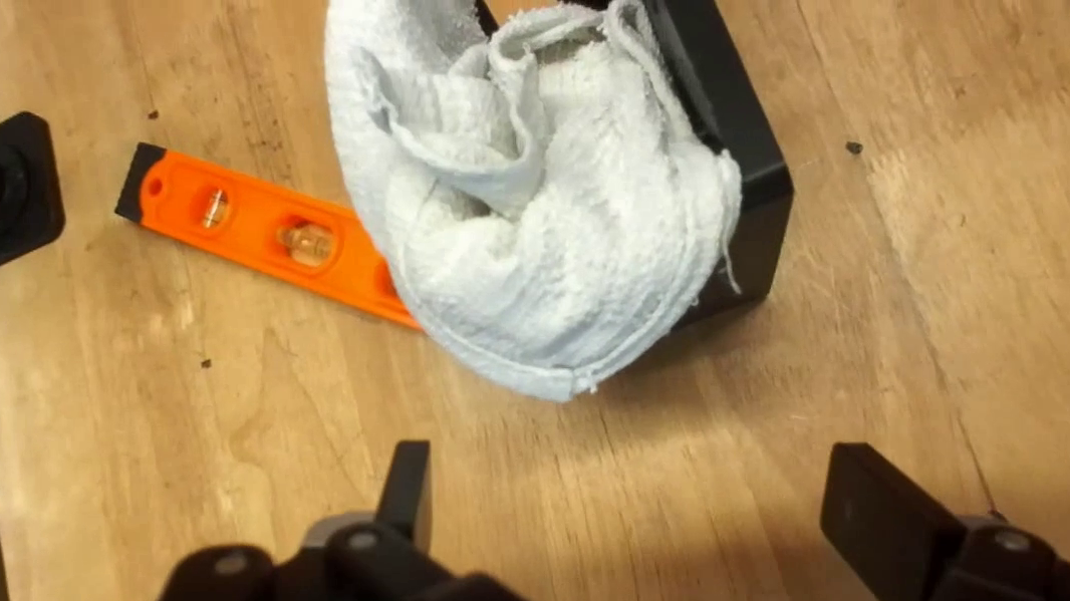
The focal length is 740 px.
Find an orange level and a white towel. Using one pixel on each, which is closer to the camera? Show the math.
Orange level: pixel (294, 237), depth ≈ 34.4 cm
White towel: pixel (544, 194), depth ≈ 17.1 cm
Comparison: 17.1 < 34.4
Answer: white towel
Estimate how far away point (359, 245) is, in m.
0.328
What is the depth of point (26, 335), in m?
0.403
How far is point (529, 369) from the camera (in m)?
0.185
